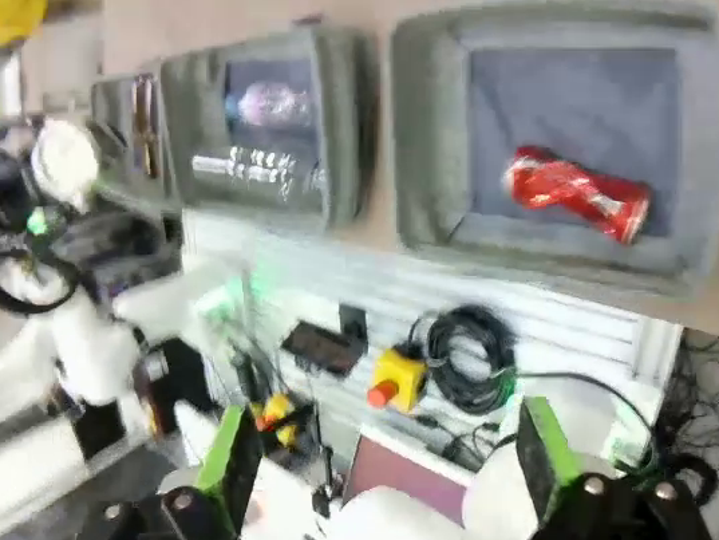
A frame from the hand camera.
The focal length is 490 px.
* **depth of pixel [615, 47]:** 342 mm
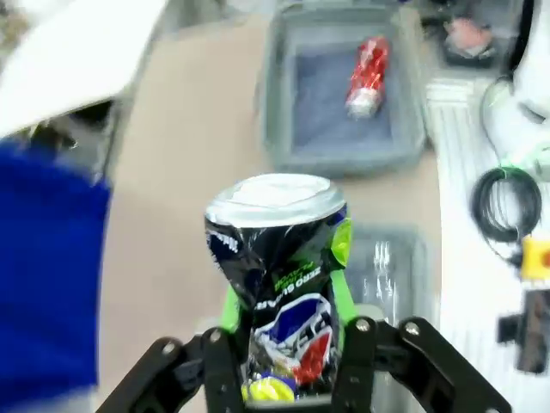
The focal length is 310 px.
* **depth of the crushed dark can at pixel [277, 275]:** 107 mm
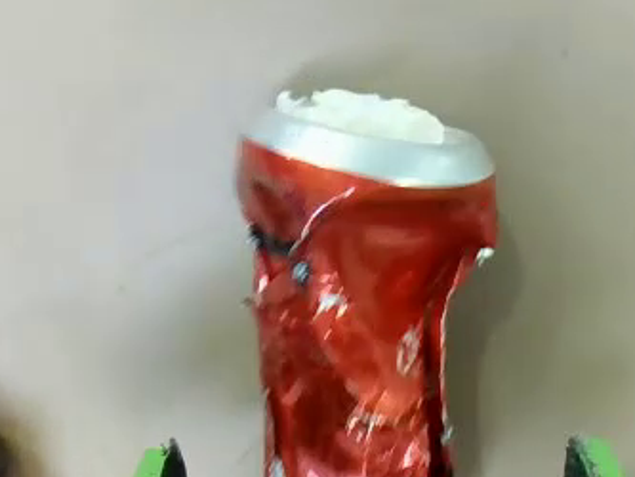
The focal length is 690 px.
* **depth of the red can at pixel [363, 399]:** 140 mm
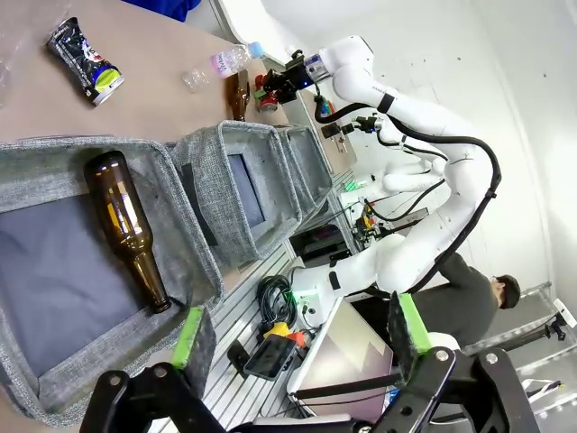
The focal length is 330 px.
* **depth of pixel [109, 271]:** 339 mm
